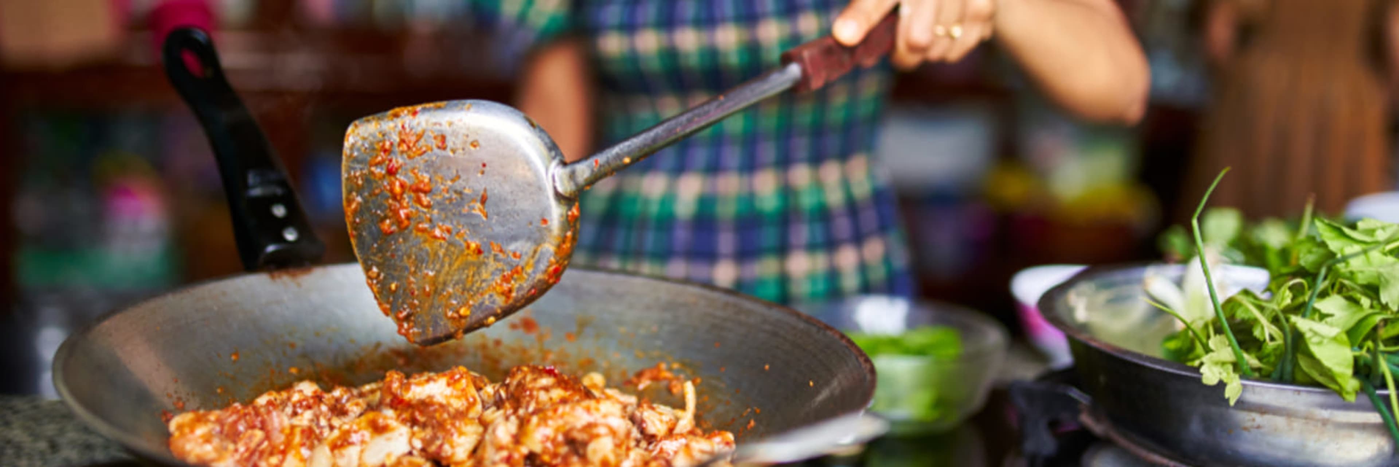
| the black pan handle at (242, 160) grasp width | 29 mm |
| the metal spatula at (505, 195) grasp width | 98 mm |
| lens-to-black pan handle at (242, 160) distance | 627 mm |
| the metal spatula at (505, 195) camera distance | 574 mm |
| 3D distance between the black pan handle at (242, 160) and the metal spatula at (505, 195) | 156 mm |
